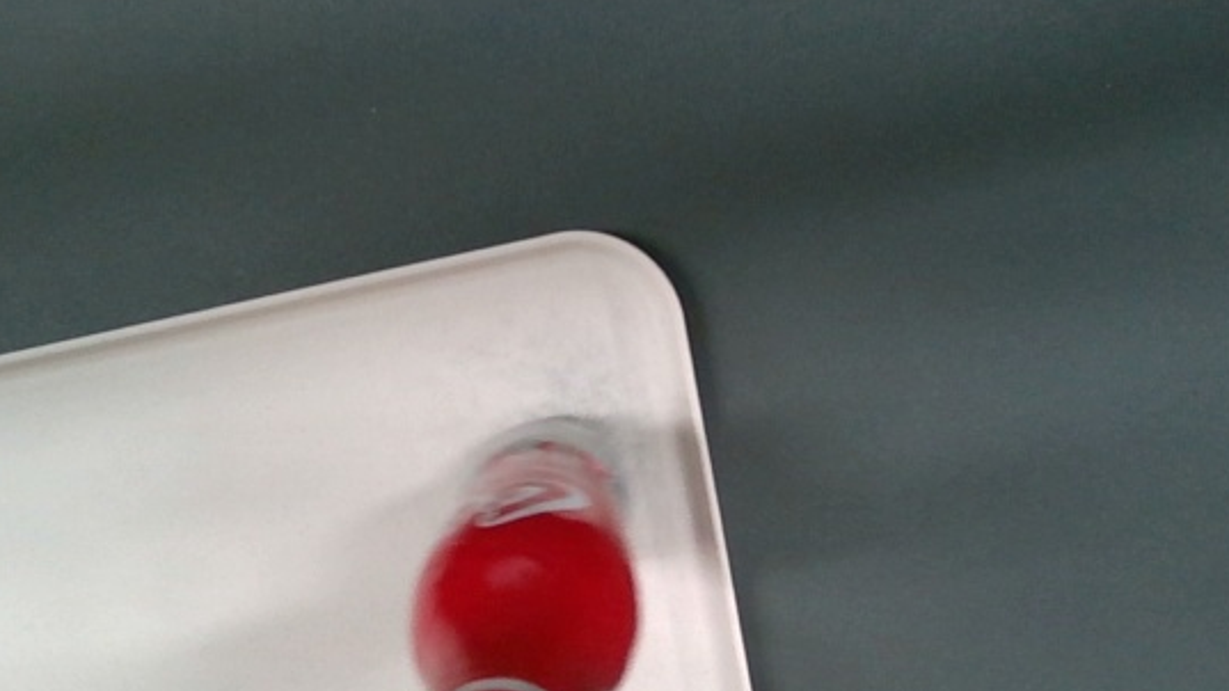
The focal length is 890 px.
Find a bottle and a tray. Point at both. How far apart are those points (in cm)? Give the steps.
Bottle: at (527, 589), depth ≈ 18.4 cm
Tray: at (131, 552), depth ≈ 31.4 cm
Offset in the image plane ≈ 14.9 cm
Depth offset = 31.4 - 18.4 = 13.0 cm
Total distance = √(offset in the image plane² + depth offset²) = √(14.9² + 13.0²) = 19.8 cm
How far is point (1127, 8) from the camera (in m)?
0.28
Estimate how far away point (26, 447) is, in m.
0.31
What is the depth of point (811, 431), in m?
0.30
